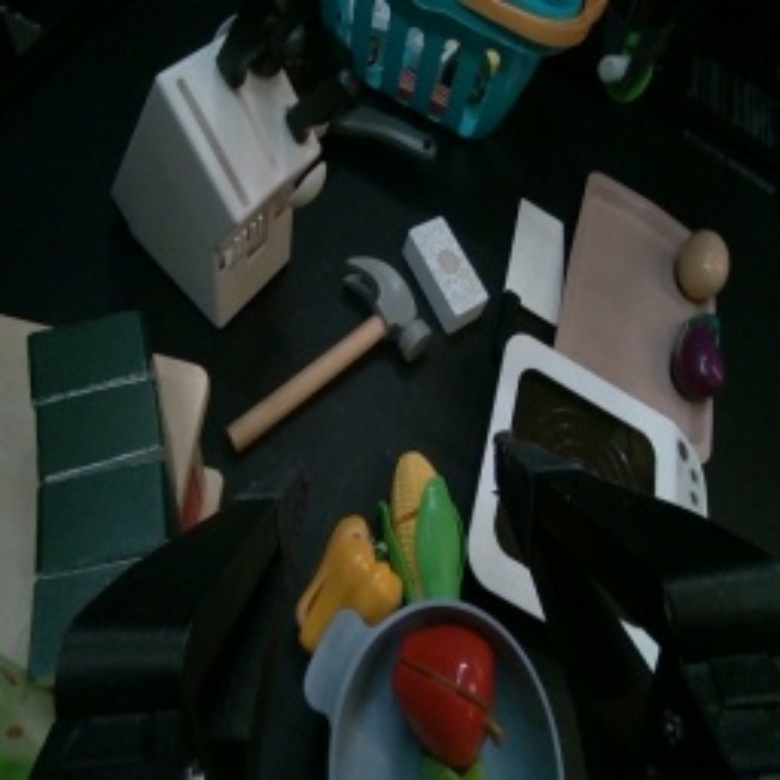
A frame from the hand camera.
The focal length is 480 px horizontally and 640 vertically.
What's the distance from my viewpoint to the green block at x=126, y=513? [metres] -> Its depth is about 0.146 metres.
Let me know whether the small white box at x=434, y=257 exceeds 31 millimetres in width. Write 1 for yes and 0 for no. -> 1
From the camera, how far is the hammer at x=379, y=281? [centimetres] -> 35.7 centimetres.
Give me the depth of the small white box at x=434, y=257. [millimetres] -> I'd say 386 millimetres.
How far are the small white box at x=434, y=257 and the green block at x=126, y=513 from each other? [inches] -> Straight line: 11.4 inches.
